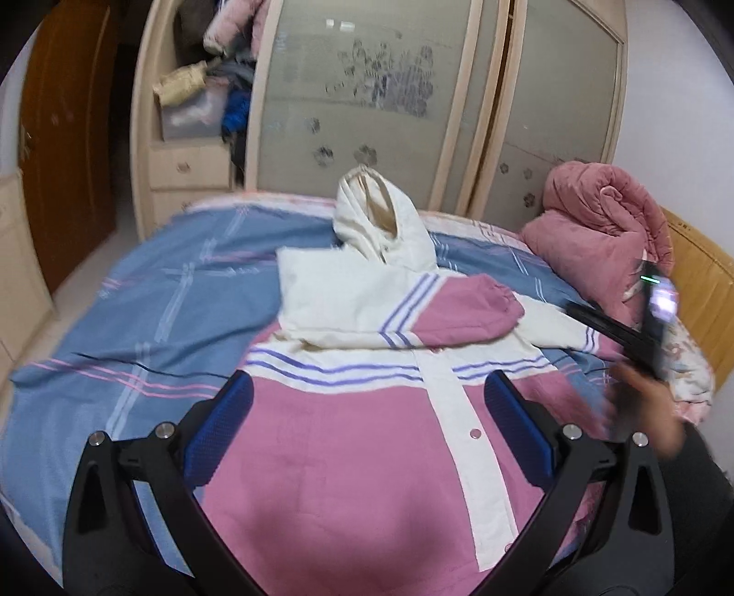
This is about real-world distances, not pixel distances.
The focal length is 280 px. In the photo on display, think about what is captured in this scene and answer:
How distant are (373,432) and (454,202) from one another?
113.5 centimetres

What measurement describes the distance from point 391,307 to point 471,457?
0.894 ft

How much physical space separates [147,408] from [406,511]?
1.026 ft

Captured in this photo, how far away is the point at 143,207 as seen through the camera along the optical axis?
0.958 m

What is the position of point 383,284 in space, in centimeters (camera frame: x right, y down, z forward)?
(2.8, -1.2, 50.0)

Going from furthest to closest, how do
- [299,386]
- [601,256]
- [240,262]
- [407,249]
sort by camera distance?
1. [601,256]
2. [407,249]
3. [240,262]
4. [299,386]

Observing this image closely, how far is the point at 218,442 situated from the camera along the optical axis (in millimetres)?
76

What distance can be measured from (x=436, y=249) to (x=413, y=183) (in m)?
0.470

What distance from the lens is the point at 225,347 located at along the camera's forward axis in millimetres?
345

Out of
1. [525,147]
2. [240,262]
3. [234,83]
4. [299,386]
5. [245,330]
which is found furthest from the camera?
[525,147]

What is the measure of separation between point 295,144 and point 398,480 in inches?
42.78

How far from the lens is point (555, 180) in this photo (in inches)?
36.05

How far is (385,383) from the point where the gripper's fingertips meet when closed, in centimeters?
24.2

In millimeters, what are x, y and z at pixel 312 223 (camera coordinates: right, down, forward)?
(-152, -186, 748)

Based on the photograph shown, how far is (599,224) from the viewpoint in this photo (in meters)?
0.737

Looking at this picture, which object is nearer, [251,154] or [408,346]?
[408,346]

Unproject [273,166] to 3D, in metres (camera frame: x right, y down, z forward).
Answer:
(-0.371, -0.493, 0.992)

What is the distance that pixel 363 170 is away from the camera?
0.722 meters

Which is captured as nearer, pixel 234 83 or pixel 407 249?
pixel 407 249

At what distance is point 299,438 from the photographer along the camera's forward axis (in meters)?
0.259

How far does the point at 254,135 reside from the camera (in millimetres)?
896

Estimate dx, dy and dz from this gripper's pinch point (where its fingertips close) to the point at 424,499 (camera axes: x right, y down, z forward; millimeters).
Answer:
(58, 175, 94)

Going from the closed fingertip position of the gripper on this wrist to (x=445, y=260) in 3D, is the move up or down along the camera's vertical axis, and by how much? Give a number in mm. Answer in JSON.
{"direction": "up", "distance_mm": 115}

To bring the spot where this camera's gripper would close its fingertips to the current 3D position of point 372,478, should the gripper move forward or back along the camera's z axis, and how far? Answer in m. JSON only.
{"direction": "forward", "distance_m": 0.105}

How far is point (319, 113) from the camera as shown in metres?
0.899

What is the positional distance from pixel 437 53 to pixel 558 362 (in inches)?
44.33

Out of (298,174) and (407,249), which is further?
(298,174)
